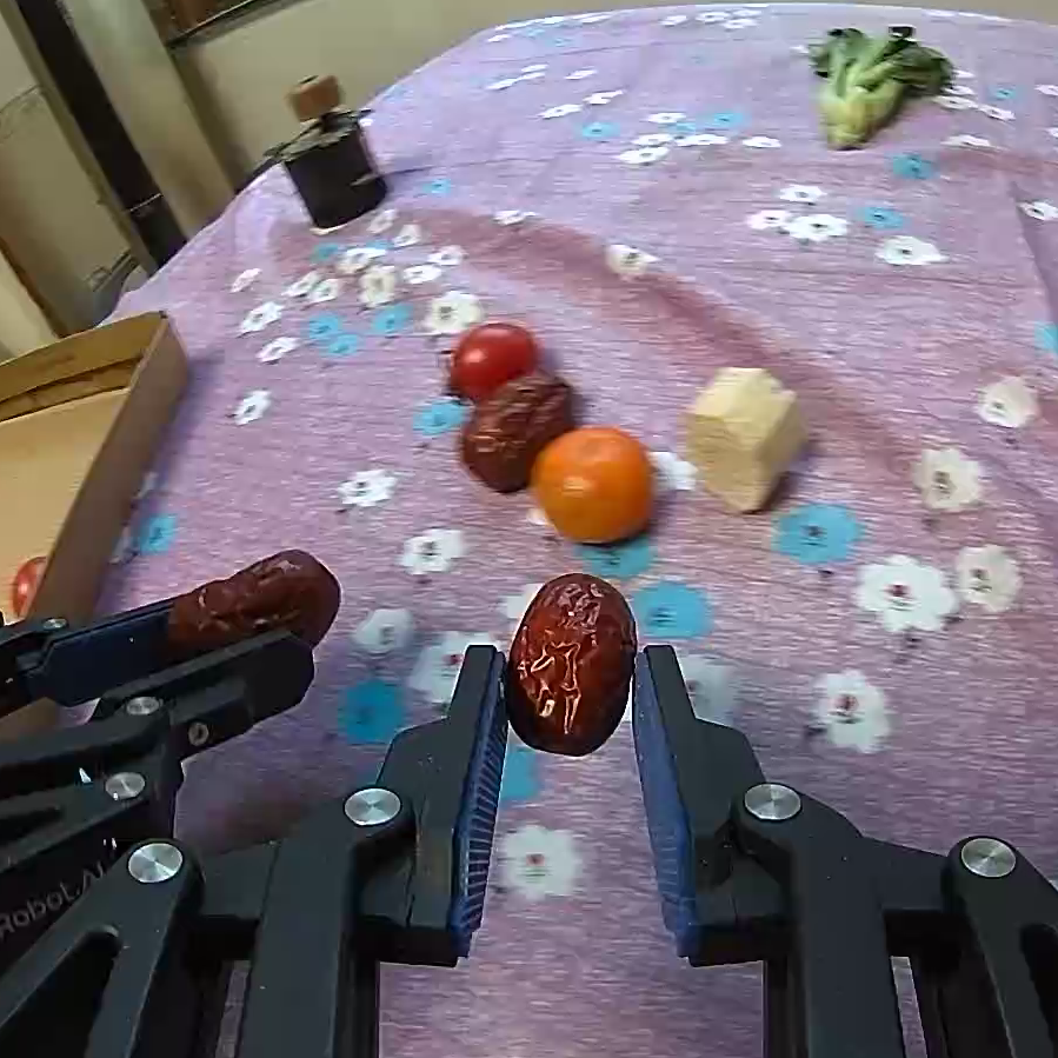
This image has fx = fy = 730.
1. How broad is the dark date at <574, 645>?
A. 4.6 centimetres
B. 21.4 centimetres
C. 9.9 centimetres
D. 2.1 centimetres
D
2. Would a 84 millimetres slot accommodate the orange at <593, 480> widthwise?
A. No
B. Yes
B
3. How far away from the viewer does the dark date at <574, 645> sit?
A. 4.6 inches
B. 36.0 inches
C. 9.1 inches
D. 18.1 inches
A
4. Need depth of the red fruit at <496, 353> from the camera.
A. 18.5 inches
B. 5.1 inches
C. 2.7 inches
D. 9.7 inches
D
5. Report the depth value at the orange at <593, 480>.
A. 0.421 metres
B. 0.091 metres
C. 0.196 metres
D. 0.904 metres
C
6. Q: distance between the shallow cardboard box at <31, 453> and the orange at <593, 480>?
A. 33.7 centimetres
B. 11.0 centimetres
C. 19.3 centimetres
A
